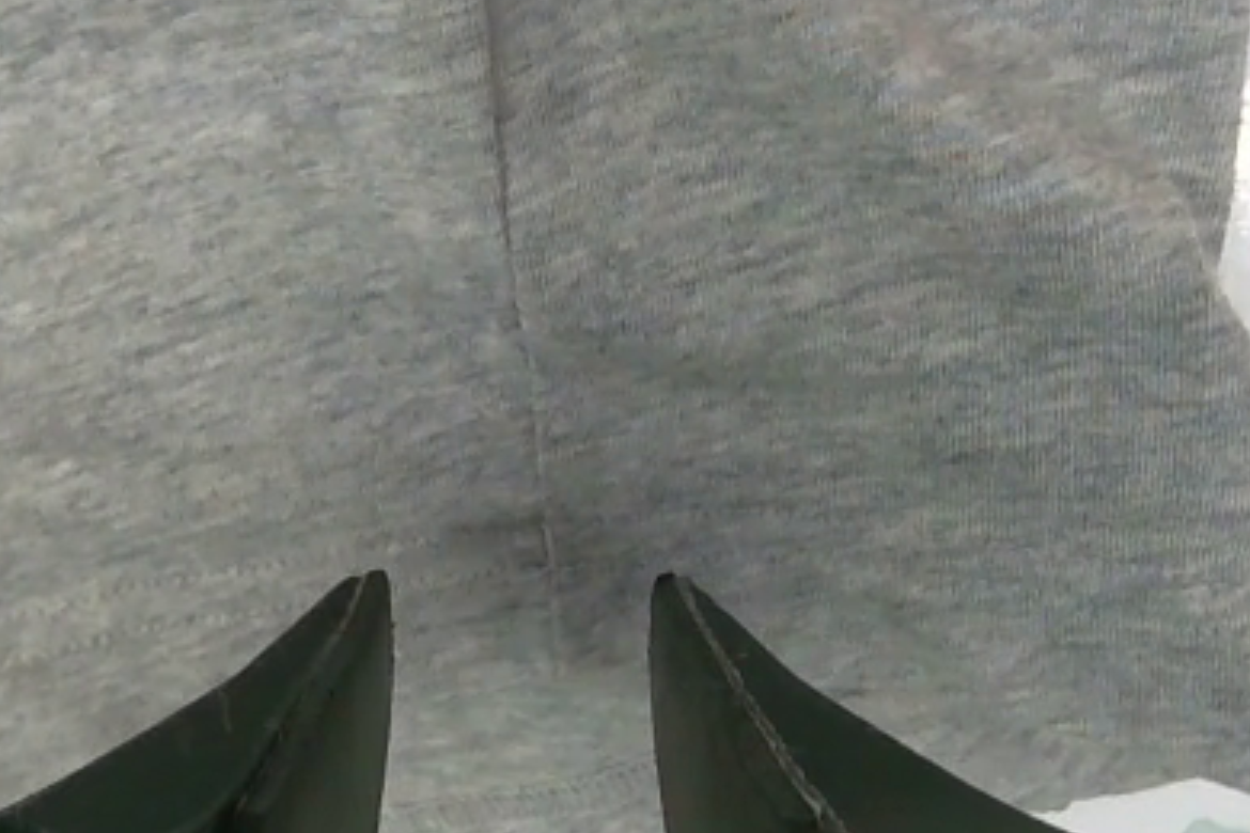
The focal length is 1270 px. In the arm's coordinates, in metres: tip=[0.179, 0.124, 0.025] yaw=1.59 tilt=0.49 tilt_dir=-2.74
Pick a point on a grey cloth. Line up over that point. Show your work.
Grey cloth: pixel (129, 155)
Going straight down, the gripper lands at: (551, 523)
Error right in the image ≈ -0.052 m
Error up in the image ≈ 0.048 m
Image right, in the arm's axes = (cos(yaw), sin(yaw)) = (cos(1.59), sin(1.59)) = (-0.019, 1.000)
Image up, in the arm's axes = (-sin(yaw), cos(yaw)) = (-1.000, -0.019)
Move = error right · image right + error up · image up = -0.052 · (-0.019, 1.000) + 0.048 · (-1.000, -0.019) = (-0.047, -0.053) m
Goal = tip + move = (0.179, 0.124) + (-0.047, -0.053) = (0.132, 0.071) m
Distance to move = √((-0.047)² + (-0.053)²) = 0.071 m
Lined up before the move (within 0.02 m)? 0.071 ≥ 0.02, so no
